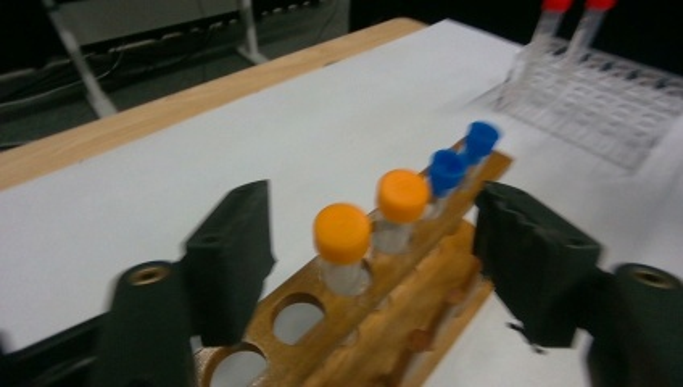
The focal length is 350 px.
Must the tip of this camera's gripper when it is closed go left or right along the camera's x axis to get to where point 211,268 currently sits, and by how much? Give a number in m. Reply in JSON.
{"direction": "left", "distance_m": 0.036}

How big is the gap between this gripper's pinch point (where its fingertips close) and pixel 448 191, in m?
0.07

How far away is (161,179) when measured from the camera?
31.4 cm

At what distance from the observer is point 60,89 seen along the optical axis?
5.015 feet

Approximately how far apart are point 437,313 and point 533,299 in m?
0.11

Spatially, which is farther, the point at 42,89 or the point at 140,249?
the point at 42,89

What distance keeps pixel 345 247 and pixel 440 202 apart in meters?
0.07

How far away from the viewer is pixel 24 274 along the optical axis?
0.24 metres

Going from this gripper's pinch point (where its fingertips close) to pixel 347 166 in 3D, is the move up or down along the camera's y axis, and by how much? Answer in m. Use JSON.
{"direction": "up", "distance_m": 0.034}

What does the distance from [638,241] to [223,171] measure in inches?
14.26

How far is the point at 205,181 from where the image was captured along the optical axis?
0.32 m

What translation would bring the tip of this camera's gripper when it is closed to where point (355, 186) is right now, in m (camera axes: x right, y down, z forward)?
(0.003, -0.015, 0.206)

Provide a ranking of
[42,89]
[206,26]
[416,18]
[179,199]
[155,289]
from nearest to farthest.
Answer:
1. [155,289]
2. [179,199]
3. [416,18]
4. [42,89]
5. [206,26]

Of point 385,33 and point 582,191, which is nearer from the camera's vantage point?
point 582,191

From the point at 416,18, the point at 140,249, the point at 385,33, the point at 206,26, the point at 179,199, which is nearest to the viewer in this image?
the point at 140,249

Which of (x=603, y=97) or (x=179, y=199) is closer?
(x=179, y=199)

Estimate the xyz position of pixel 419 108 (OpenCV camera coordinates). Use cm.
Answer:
(9.3, -10.1, 41.6)

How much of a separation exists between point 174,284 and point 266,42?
213.0 cm

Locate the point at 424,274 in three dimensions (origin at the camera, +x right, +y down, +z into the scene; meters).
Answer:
(0.057, 0.055, 0.239)

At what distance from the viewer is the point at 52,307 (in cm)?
22.8

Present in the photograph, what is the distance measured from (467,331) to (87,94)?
171.5 cm

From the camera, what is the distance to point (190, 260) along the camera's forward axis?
7.0cm

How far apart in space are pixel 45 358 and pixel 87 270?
233 millimetres

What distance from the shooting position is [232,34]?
202.0 centimetres

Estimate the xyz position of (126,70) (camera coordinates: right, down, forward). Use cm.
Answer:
(-104.7, -60.4, 168.9)

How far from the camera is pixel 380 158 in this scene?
0.35 m

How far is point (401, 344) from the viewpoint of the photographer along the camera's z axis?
0.20 metres
